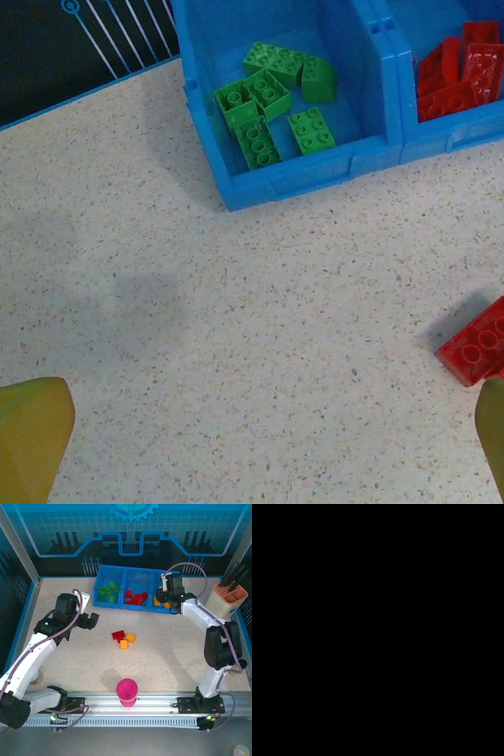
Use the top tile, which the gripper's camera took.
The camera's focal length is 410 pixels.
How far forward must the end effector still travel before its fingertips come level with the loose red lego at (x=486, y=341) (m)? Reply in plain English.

Projected onto the approach axis, the distance from the fingertips to the loose red lego at (x=486, y=341) comes to 0.164m.

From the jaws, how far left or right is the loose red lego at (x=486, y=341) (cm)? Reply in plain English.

The TCP must translate sideways to align with the loose red lego at (x=486, y=341), by 15.3cm to the right.

